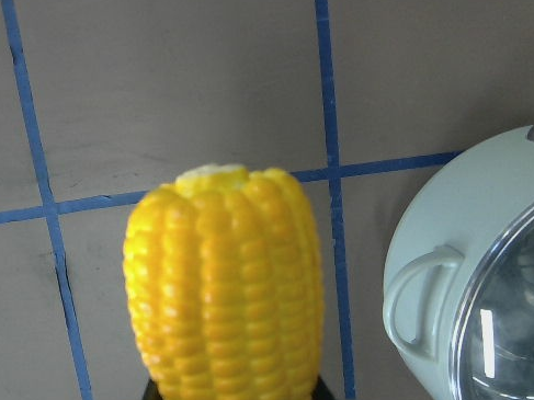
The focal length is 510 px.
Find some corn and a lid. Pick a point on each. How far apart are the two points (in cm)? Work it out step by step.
Corn: at (223, 266), depth ~ 10.8 cm
Lid: at (500, 320), depth ~ 38.4 cm
Difference in the image plane ~ 24.1 cm
Depth difference = 38.4 - 10.8 = 27.6 cm
Distance = sqrt(difference in the image plane**2 + depth difference**2) = sqrt(24.1**2 + 27.6**2) = 36.6 cm
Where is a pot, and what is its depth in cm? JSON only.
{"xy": [462, 263], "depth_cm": 30.4}
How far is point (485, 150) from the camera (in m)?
0.36
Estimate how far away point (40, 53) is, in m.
0.40
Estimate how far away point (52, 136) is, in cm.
41.5
